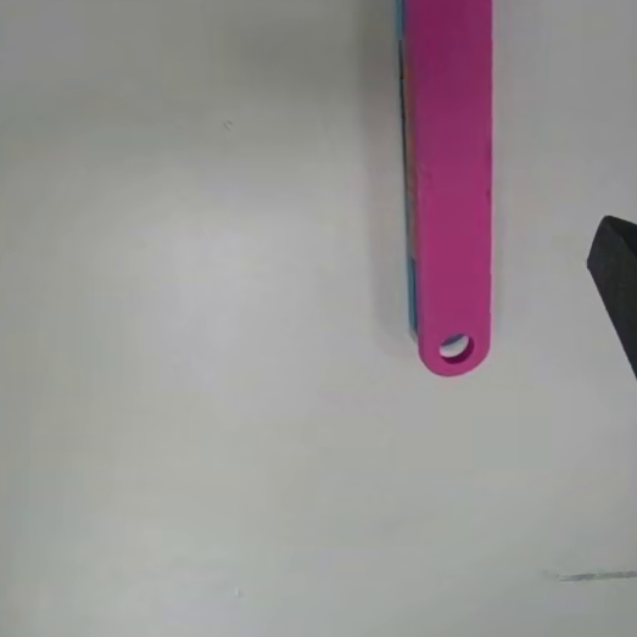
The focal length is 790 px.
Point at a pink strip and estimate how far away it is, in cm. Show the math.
Position in the image: (448, 5)
Opposite edges: (406, 114), (491, 114)
Span in the image = 491 - 406 = 85 px
True span ~ 2.1 cm
Distance from the camera = focal length * true span / span in the image = 790 * 2.1 / 85 = 19.5 cm
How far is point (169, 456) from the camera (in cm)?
23.0
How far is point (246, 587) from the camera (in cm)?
25.4
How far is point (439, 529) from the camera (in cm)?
25.4
